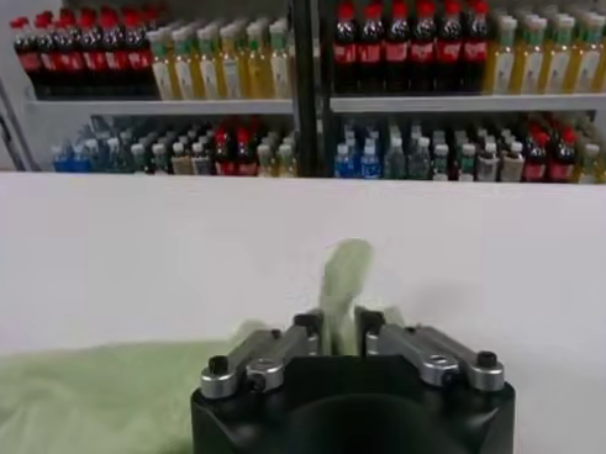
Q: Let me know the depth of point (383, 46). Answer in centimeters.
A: 112.0 cm
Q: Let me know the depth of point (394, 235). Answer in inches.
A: 17.0 in
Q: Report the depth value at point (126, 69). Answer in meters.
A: 1.257 m
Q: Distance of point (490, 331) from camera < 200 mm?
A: No
